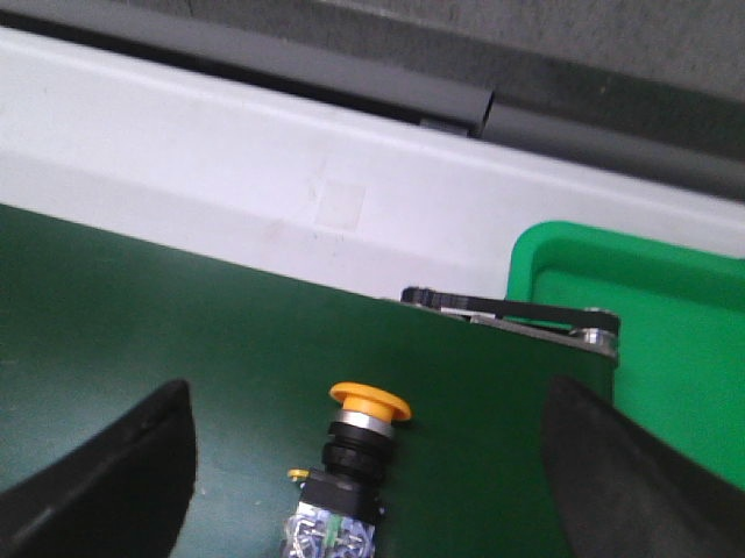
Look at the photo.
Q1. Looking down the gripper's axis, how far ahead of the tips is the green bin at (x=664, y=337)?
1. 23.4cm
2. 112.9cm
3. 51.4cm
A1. 1

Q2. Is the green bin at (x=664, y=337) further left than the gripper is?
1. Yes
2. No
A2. 2

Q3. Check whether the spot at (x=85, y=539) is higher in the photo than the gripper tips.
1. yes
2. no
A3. 2

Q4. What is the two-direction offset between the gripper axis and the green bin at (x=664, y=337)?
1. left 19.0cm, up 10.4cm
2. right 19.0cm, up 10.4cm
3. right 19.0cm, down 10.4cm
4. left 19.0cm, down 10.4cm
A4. 3

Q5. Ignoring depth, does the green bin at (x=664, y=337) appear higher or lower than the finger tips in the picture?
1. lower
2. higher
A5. 2

